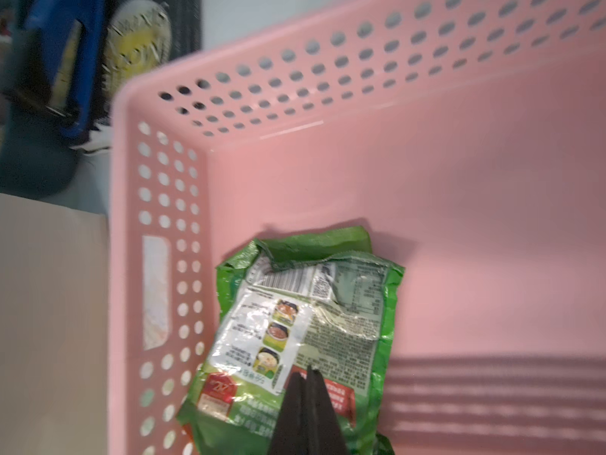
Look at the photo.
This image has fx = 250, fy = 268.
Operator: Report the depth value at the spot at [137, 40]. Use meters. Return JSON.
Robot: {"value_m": 0.264}
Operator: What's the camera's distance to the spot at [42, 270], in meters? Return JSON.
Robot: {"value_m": 0.203}
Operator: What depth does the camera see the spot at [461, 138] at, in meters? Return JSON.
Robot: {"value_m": 0.184}
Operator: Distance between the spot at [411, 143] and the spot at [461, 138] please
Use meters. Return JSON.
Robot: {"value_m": 0.033}
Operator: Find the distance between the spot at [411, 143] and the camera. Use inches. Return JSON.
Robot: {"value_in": 7.6}
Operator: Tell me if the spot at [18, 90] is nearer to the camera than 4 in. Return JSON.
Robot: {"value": false}
